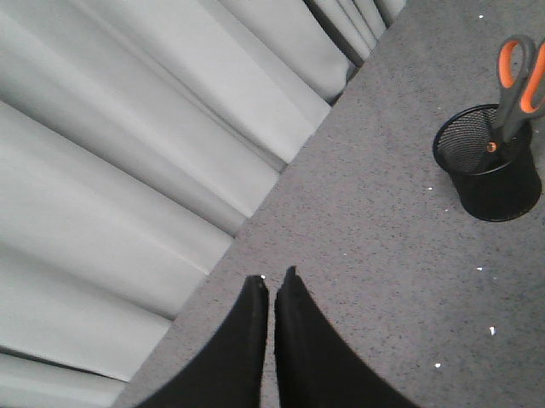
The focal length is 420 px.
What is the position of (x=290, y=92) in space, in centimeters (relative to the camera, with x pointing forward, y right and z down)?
(64.4, 2.7, -14.6)

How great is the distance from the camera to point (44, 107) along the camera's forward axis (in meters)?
0.48

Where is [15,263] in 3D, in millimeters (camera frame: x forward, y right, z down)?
(489, -297, 88)

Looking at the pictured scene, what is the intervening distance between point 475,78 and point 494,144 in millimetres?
203

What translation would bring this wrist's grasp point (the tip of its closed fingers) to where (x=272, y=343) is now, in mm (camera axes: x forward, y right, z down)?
(412, 0, 164)

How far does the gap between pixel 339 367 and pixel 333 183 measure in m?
0.56

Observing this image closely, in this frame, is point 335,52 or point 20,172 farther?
point 335,52

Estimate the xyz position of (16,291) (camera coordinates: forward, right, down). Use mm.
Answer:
(478, -289, 117)

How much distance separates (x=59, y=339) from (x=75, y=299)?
0.162ft

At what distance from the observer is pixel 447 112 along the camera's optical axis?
57.5cm

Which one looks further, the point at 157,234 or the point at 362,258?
the point at 157,234

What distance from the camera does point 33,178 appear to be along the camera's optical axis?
0.46 meters

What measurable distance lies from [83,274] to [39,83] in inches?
9.67

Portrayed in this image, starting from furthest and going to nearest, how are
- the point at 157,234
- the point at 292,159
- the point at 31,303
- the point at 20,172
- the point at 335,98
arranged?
the point at 335,98
the point at 292,159
the point at 157,234
the point at 31,303
the point at 20,172

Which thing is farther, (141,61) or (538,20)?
(538,20)

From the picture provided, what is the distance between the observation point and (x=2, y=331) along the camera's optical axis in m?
0.47

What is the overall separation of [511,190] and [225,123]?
386 millimetres

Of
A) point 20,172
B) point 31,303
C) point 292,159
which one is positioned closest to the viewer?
point 20,172

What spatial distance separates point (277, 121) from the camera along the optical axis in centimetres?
65.5

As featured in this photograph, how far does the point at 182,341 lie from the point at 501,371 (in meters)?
0.41

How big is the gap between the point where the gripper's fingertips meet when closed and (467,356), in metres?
0.36

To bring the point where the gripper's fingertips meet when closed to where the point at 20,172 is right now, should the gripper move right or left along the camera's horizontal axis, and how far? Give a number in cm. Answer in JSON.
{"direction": "left", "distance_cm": 26.8}

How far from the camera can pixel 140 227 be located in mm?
543

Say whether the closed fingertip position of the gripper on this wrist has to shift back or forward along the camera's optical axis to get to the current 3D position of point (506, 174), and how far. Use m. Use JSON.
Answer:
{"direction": "forward", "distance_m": 0.274}

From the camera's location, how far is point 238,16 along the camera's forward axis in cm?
60.6

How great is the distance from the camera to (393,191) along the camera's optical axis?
0.55m

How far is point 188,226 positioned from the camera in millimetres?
603
